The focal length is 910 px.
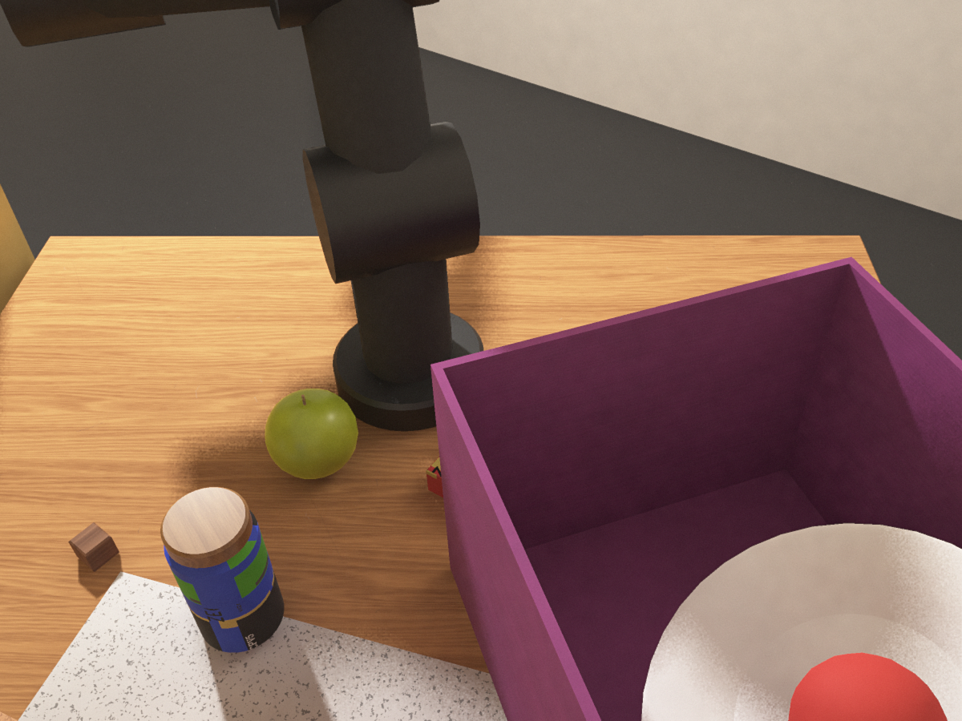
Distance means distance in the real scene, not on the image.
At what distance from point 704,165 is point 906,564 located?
2.234 metres

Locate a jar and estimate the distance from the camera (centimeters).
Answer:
(223,569), 59.3 centimeters

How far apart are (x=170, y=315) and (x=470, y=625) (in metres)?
0.479

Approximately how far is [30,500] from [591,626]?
0.481 meters

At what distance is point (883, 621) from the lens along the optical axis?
498mm

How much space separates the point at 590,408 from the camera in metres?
0.628

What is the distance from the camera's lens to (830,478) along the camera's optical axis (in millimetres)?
705

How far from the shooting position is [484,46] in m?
3.020

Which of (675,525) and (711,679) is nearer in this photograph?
(711,679)

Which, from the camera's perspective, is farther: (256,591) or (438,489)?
(438,489)

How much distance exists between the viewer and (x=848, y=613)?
1.674 ft

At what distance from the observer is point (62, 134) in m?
2.838

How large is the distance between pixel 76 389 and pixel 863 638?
711mm

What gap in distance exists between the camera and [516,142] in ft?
8.907

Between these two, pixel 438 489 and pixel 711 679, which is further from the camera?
pixel 438 489

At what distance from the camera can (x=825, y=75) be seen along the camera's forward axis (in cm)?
237.0

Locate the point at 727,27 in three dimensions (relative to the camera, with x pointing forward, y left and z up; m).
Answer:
(2.459, -0.664, 0.897)

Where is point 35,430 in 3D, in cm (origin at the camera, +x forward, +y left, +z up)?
(83.2, 40.6, -6.4)
